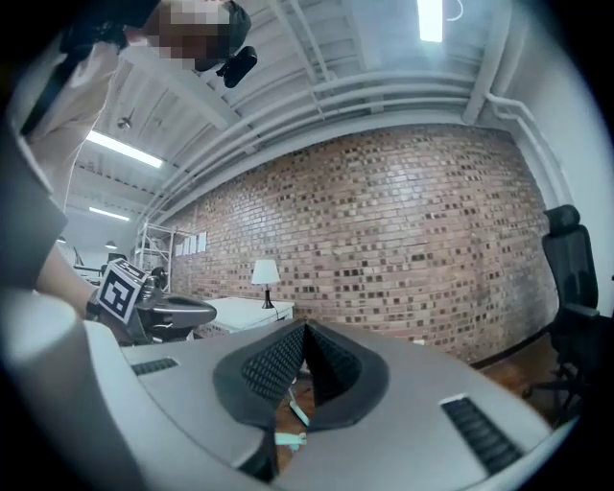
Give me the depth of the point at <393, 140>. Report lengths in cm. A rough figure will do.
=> I'd estimate 108 centimeters.
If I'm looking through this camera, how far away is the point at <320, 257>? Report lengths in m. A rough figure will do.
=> Looks like 1.17 meters.
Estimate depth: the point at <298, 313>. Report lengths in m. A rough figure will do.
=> Depth: 1.15 meters.
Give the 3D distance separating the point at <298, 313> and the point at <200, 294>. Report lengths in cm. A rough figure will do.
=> Close to 151 centimeters.
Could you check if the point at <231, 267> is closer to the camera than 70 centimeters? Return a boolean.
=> false
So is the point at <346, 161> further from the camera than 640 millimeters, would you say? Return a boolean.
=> true
